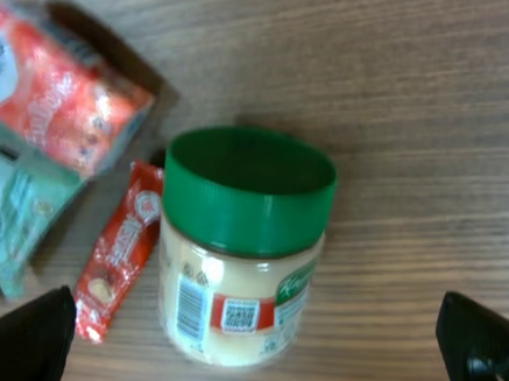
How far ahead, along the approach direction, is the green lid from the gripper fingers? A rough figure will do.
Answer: Roughly 41 mm.
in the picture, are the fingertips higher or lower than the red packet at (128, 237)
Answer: Lower.
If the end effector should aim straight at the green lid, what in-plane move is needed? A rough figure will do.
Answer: Left by 2 mm; up by 16 mm.
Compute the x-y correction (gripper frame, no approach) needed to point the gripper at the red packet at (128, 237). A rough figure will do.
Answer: Left by 69 mm; down by 46 mm.
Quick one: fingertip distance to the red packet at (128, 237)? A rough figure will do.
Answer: Roughly 128 mm.
